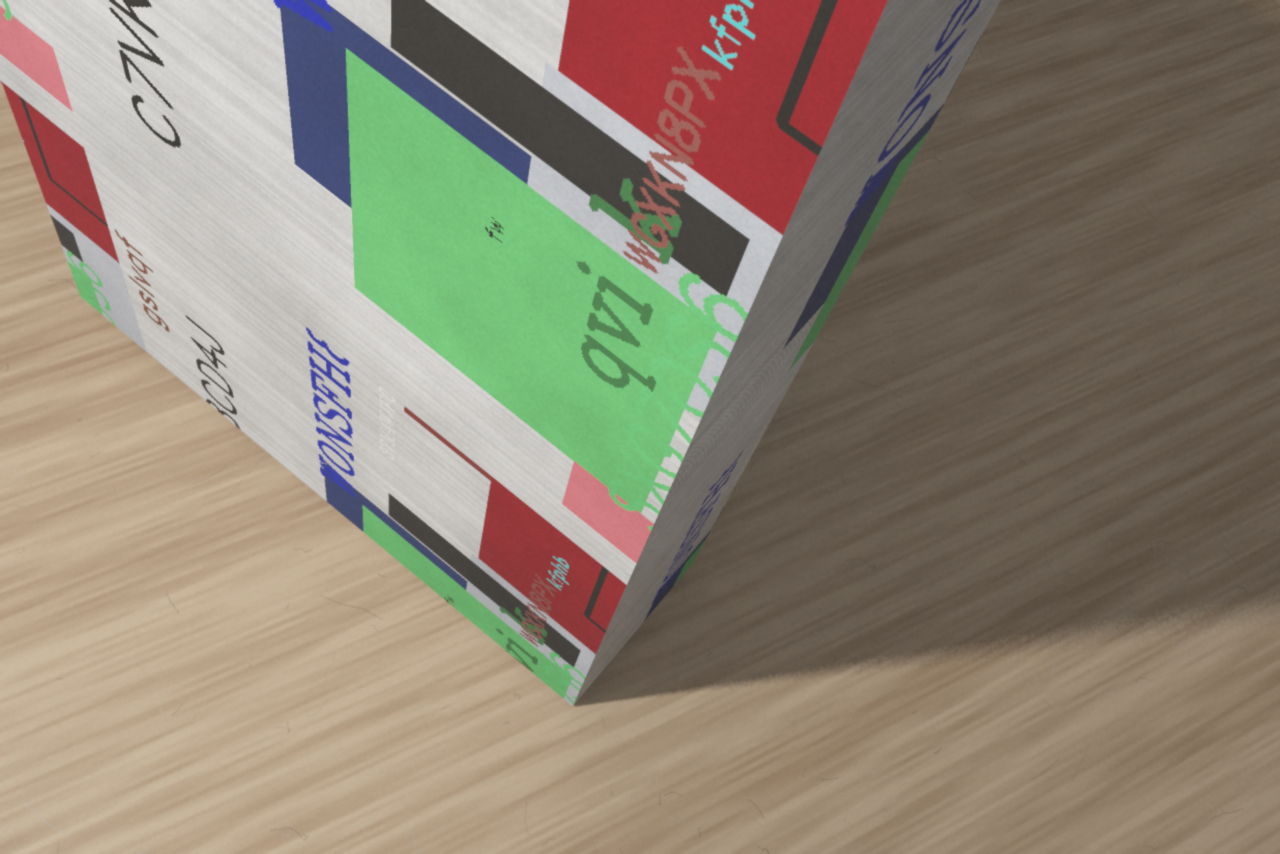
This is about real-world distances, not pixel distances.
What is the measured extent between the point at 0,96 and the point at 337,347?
0.700 feet

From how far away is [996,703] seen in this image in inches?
15.81

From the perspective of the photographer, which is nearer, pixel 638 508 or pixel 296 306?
pixel 638 508

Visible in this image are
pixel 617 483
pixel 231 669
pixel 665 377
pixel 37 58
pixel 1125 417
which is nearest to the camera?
pixel 665 377

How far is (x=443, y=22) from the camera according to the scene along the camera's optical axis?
0.194 metres

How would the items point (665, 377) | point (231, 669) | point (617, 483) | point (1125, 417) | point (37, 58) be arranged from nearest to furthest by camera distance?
point (665, 377) → point (617, 483) → point (37, 58) → point (231, 669) → point (1125, 417)

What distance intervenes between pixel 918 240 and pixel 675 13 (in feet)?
1.075

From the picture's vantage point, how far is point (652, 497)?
257 millimetres

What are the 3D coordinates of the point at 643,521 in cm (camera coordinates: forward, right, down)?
(26.7, 0.1, 1.9)

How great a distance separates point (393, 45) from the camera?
207mm

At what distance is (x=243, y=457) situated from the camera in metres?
0.398

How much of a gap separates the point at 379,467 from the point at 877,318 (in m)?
0.191

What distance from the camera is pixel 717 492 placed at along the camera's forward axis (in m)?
0.328

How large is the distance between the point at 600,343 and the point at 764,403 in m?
0.068

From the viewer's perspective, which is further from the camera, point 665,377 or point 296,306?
point 296,306

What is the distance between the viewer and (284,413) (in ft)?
1.192

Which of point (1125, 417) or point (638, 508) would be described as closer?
point (638, 508)

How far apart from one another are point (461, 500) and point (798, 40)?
191 millimetres

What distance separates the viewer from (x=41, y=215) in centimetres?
42.3

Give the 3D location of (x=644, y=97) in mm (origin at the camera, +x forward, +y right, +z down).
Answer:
(177, 1, -43)

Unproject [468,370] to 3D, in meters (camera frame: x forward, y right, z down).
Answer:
(0.270, -0.034, -0.011)

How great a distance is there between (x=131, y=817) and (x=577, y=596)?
13.4 centimetres

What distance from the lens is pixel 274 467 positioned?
398mm
